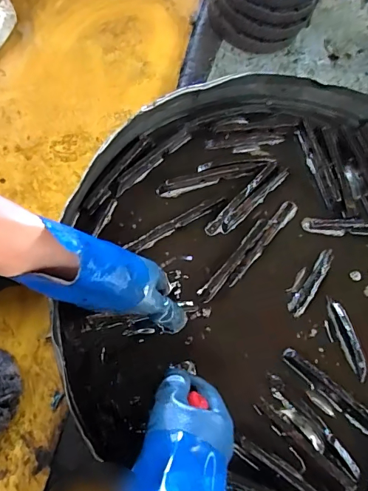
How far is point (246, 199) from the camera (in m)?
0.55
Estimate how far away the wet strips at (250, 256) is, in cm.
52.9
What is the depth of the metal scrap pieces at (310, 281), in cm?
52.2
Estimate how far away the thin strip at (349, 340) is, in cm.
50.2
